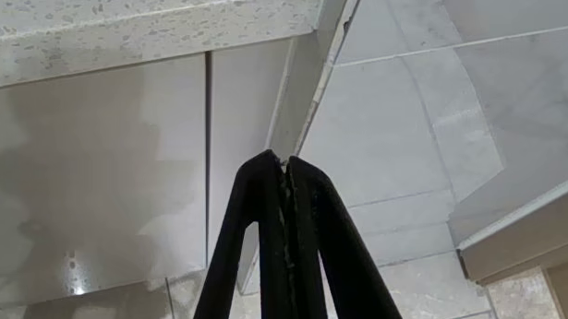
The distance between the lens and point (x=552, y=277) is 1.164 m.
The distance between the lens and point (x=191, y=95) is 0.385 m.
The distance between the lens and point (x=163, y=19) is 0.280 m.
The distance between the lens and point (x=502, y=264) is 1.049 m.
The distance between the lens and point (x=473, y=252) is 1.121 m.
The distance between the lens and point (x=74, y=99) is 0.347 m.
